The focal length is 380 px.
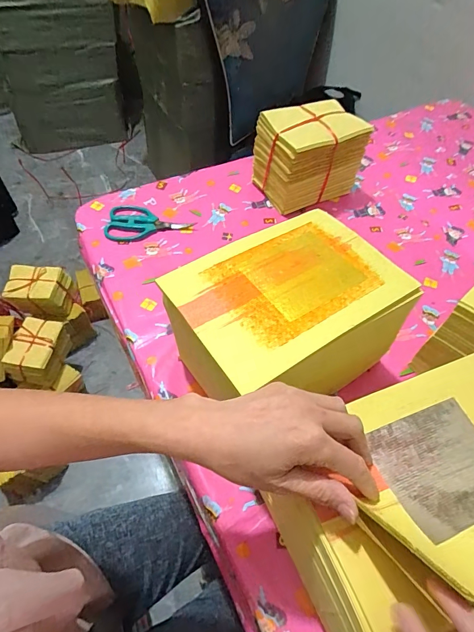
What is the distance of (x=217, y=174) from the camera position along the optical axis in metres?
0.736

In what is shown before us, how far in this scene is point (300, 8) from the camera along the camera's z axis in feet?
3.638

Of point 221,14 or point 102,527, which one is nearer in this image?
point 102,527

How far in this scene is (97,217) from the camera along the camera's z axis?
26.05 inches

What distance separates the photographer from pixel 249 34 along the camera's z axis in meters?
1.103

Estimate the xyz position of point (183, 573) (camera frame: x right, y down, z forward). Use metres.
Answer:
(-0.081, 0.392, 0.582)

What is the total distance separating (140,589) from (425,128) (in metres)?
1.047

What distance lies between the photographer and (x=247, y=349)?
34.3 centimetres

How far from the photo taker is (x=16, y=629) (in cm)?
22.1

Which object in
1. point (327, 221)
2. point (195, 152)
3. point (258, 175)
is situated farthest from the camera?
point (195, 152)

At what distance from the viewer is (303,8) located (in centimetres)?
111.2

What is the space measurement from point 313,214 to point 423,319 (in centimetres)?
25.6

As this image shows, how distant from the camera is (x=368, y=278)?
401 millimetres

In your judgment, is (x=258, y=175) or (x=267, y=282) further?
(x=258, y=175)

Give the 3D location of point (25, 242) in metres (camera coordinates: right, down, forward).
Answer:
(-0.899, -0.313, 1.623)

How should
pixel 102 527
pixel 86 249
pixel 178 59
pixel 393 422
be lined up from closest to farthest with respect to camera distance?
pixel 393 422, pixel 102 527, pixel 86 249, pixel 178 59

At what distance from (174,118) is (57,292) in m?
0.807

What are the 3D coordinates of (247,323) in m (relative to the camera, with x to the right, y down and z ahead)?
(0.010, 0.007, 0.361)

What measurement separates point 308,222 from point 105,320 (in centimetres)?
113.2

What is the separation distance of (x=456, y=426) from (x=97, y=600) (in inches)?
16.39

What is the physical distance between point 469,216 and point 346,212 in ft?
0.769

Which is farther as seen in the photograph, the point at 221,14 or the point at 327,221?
the point at 221,14

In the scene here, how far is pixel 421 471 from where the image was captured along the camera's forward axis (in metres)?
0.317
